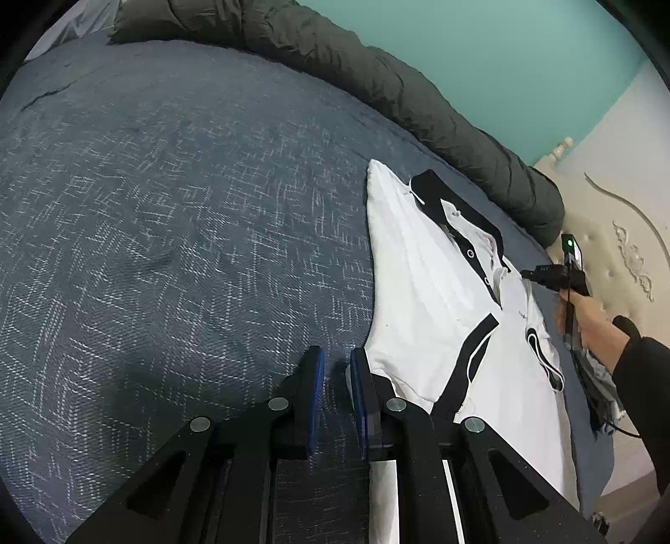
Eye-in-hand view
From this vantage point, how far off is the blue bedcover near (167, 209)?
13 cm.
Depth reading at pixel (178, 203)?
13 cm.
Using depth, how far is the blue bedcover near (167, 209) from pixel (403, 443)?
17 cm.
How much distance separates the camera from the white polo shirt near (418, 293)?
21 cm.
